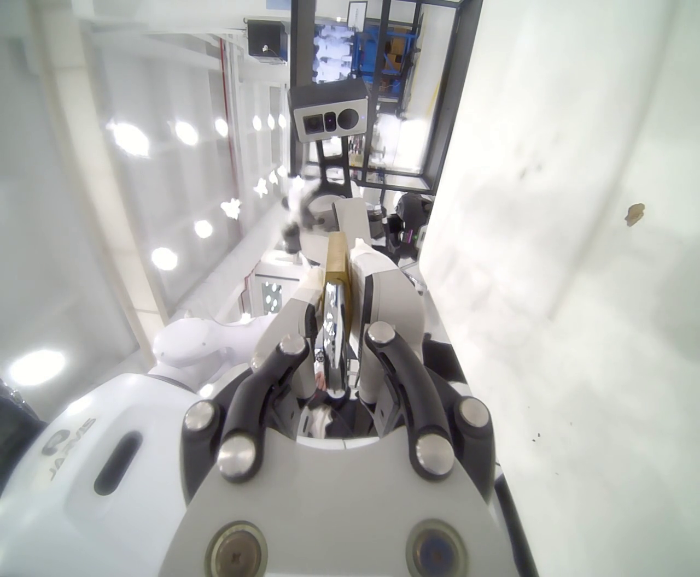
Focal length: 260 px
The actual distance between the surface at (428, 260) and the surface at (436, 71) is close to 4519 mm.
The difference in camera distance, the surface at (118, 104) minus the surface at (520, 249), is 2584 mm.
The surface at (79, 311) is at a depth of 2901 mm.
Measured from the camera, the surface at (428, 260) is 572 mm away.
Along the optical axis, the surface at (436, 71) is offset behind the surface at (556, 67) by 3497 mm.
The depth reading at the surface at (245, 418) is 64 mm.
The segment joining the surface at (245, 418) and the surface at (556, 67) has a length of 353 mm.
